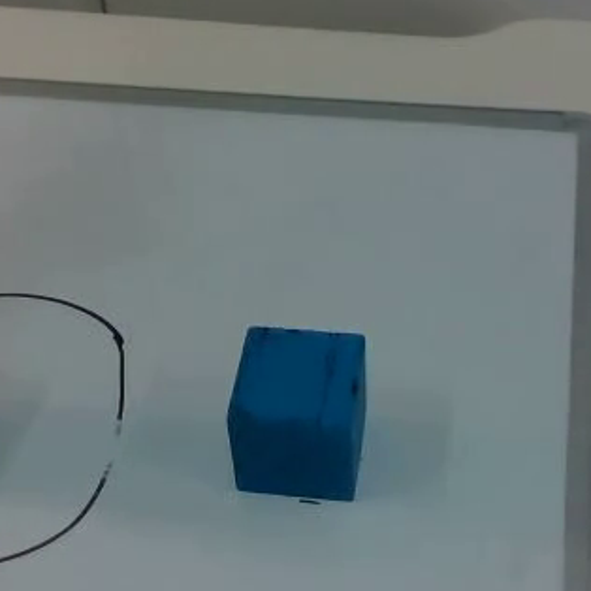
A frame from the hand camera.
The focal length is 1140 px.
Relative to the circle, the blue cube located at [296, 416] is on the right in the image.
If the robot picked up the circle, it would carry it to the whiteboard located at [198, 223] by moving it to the right in the frame.
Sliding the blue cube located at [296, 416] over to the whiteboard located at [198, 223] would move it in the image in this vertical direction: up.
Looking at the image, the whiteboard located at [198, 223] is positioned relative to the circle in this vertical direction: up.
